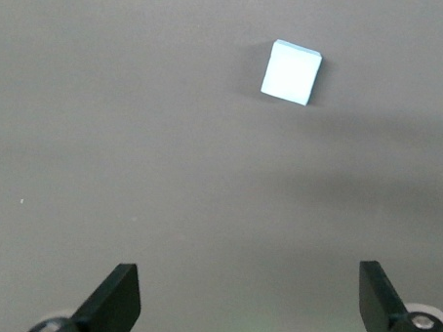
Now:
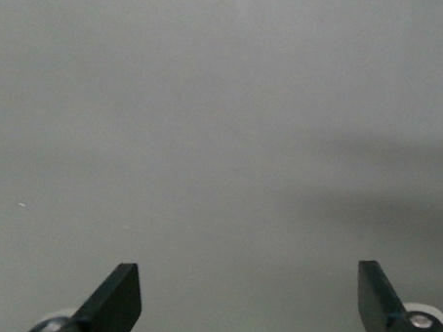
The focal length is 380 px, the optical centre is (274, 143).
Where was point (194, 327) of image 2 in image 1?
[204, 315]
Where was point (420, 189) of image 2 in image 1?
[428, 172]
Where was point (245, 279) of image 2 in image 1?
[256, 266]
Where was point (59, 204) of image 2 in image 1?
[60, 199]
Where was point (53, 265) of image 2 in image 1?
[55, 261]
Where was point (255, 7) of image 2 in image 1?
out of view
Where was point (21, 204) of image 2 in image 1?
[19, 200]
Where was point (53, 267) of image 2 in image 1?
[55, 263]
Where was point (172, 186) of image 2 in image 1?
[180, 176]
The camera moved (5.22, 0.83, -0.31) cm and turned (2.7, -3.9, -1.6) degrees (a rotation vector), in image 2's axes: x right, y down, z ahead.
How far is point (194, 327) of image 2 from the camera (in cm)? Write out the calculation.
Match in image 1: (204, 315)
Lens distortion: small
Without the rotation = (204, 315) rotated by (-2.7, 3.9, 1.6) degrees = (224, 333)
Parallax in x = 224 - 194 = 30 px
Pixels from centre = 224 - 274 = -50 px
Depth = (focal length * move right - pixels from centre * move ahead) / parallax = (380 * 5.22 - (-50) * (-0.31)) / 30 = (1983.6 - 15.5) / 30 = 1968.1 / 30 = 65.6 cm
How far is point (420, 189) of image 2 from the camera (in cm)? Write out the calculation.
Match in image 1: (428, 172)
Lens distortion: small
Without the rotation = (428, 172) rotated by (-2.7, 3.9, 1.6) degrees = (459, 196)
Parallax in x = 459 - 420 = 39 px
Pixels from centre = 459 - 274 = 185 px
Depth = (focal length * move right - pixels from centre * move ahead) / parallax = (380 * 5.22 - 185 * (-0.31)) / 39 = (1983.6 - (-57.35)) / 39 = 2040.95 / 39 = 52.3 cm
